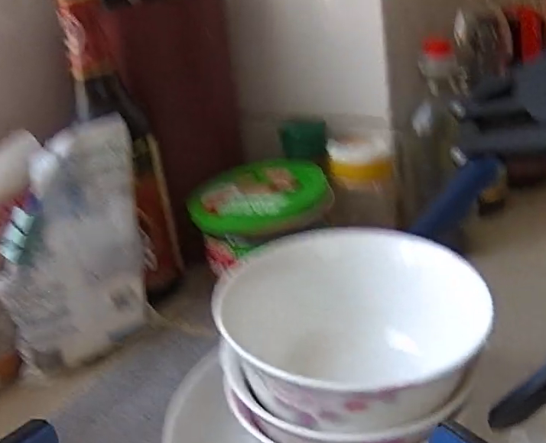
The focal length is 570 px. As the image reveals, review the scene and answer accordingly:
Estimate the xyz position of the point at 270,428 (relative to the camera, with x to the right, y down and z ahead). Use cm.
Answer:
(-0.1, 7.6, 19.9)

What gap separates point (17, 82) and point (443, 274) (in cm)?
36.2

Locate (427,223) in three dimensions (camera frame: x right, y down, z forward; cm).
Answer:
(7.5, 0.0, 27.3)

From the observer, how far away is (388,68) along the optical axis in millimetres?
439

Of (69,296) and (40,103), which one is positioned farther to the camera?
(40,103)

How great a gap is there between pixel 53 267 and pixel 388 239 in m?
0.22

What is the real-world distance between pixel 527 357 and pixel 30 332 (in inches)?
12.87

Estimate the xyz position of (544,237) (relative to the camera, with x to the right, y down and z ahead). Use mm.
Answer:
(246, 9, 475)

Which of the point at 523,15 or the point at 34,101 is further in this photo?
the point at 523,15

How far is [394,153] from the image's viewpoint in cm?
44.7

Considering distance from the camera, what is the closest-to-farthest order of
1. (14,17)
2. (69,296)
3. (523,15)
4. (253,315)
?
(253,315), (69,296), (14,17), (523,15)

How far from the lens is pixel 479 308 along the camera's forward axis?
0.21m

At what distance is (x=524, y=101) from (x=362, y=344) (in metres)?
0.13

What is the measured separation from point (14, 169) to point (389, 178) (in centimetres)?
28.2

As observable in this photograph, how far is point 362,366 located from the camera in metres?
0.25

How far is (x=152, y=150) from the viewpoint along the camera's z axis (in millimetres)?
408

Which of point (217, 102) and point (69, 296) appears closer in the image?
point (69, 296)

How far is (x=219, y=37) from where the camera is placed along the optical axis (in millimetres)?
460

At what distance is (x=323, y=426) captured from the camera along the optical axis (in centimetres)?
18.5

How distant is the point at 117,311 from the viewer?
0.38 metres

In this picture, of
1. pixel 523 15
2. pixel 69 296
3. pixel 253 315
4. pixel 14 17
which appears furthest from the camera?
pixel 523 15

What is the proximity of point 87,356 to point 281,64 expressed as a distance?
291 millimetres

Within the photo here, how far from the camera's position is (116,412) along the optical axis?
1.083ft
